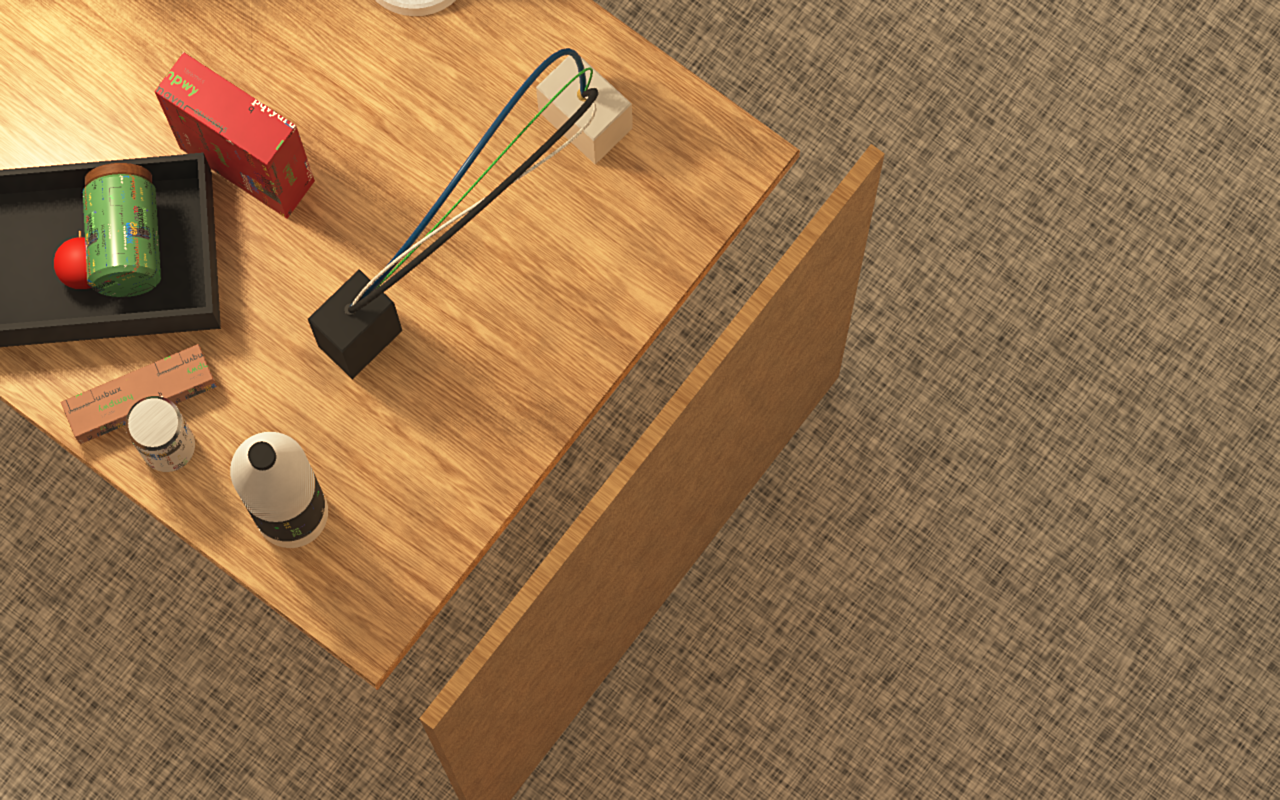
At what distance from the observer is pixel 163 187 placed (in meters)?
4.13

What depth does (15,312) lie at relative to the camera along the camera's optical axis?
4.10 metres

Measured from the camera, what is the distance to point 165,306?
4099 millimetres

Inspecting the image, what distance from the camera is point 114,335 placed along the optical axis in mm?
4083

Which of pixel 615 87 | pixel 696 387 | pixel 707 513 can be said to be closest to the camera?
pixel 696 387

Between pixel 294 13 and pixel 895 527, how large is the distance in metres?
1.30

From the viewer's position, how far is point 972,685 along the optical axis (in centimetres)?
490.5

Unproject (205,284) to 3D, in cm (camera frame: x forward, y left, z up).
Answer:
(403.1, 51.7, 13.7)

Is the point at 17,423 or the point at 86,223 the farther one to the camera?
the point at 17,423

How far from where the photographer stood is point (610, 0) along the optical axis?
515.7 centimetres

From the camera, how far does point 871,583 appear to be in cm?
494.1

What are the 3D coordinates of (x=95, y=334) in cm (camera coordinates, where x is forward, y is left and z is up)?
(407.2, 65.5, 7.9)

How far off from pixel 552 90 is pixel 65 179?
601 mm

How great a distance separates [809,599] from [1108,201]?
0.76 meters

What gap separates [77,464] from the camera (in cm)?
499.2

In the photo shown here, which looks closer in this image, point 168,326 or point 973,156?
point 168,326

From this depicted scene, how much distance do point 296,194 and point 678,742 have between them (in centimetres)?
118.2
